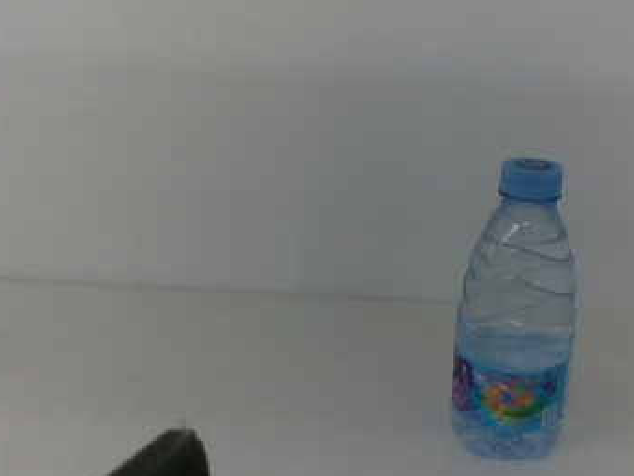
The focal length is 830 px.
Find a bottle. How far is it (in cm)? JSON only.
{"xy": [515, 325], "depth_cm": 43.8}
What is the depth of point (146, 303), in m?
0.634
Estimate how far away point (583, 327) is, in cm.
64.4
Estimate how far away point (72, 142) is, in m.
0.613
